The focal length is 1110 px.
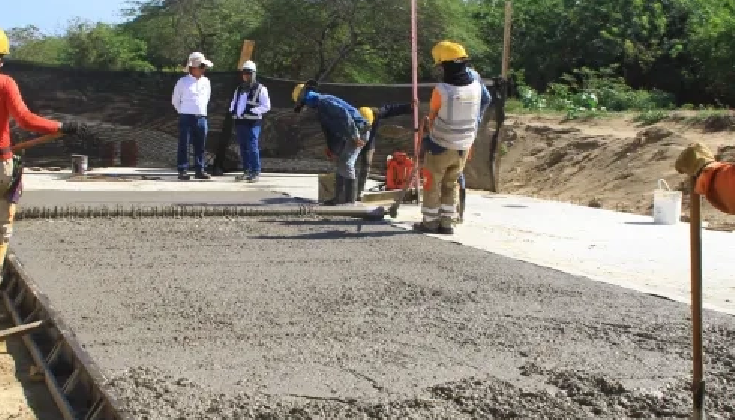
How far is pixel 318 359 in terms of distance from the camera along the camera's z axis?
16.9ft

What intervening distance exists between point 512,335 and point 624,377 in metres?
0.95

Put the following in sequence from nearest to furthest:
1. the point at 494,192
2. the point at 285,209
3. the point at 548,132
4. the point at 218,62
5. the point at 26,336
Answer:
1. the point at 26,336
2. the point at 285,209
3. the point at 494,192
4. the point at 548,132
5. the point at 218,62

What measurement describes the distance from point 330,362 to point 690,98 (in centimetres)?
1775

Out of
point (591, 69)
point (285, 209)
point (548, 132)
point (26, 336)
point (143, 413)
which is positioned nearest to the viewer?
point (143, 413)

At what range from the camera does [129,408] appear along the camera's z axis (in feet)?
13.9

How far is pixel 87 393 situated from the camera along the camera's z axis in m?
4.72

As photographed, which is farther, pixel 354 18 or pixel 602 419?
pixel 354 18

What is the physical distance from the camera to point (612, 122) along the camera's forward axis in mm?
16132

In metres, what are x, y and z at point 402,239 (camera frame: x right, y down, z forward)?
(0.29, 0.24, 9.18)

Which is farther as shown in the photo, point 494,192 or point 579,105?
point 579,105

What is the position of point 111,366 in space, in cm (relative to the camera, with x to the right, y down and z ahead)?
(-114, 70, 497)

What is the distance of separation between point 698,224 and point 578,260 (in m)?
4.67

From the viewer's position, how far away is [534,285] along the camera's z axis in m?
7.07

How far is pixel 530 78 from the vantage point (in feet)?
79.7

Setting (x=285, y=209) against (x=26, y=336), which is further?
(x=285, y=209)

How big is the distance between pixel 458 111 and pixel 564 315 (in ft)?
11.3

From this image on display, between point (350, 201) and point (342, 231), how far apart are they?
1787 mm

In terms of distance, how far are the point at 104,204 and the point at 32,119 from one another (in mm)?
4130

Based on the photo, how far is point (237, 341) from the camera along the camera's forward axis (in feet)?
18.1

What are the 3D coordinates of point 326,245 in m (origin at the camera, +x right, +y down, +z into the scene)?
(-0.32, 0.28, 8.71)

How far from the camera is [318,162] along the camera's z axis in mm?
15353

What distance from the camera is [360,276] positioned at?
736cm
